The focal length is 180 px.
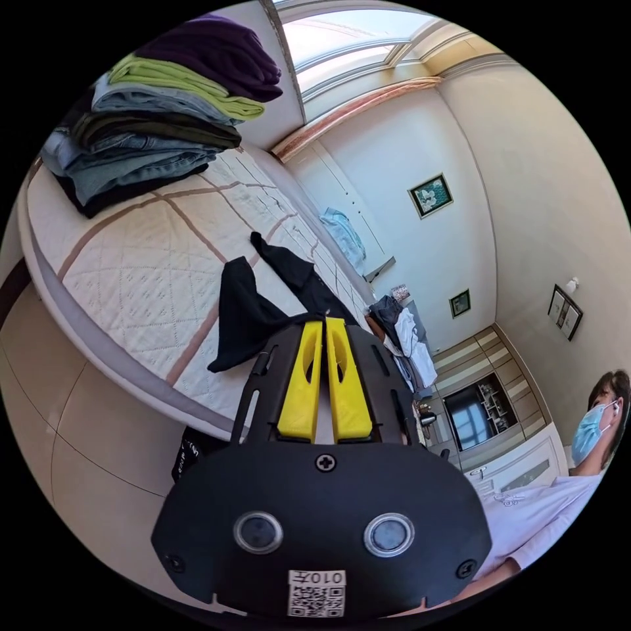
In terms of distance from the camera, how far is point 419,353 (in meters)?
1.035

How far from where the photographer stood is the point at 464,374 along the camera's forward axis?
3.157 meters

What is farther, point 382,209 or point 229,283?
point 382,209

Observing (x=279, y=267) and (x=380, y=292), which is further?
(x=380, y=292)

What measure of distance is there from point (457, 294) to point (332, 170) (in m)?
2.844

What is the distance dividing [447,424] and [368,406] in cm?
438.5

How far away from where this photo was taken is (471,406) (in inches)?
109.04

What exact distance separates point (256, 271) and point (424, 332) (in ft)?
11.388

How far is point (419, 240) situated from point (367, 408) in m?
2.778

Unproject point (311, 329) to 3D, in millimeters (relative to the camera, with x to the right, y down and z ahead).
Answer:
(-3, 5, 110)

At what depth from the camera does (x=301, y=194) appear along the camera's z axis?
143.2 centimetres

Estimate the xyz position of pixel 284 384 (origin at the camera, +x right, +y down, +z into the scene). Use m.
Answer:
(-0.014, 0.027, 0.077)

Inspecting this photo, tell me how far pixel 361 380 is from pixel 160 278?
8.62 inches

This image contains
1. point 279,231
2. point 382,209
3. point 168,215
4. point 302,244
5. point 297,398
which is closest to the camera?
point 297,398

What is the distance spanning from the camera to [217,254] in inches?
9.47

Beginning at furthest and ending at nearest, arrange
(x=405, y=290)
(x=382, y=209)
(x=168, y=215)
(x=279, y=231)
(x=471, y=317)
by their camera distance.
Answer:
(x=471, y=317), (x=405, y=290), (x=382, y=209), (x=279, y=231), (x=168, y=215)

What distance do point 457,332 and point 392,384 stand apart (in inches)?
175.32

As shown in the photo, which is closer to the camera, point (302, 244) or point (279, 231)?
point (279, 231)

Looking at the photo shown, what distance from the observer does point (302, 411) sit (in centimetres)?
6.7

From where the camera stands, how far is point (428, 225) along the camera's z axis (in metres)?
2.028

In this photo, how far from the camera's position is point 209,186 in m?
0.295

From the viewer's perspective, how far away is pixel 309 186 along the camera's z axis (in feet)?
5.779

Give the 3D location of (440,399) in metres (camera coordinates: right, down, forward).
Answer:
(2.671, 1.682, 3.251)
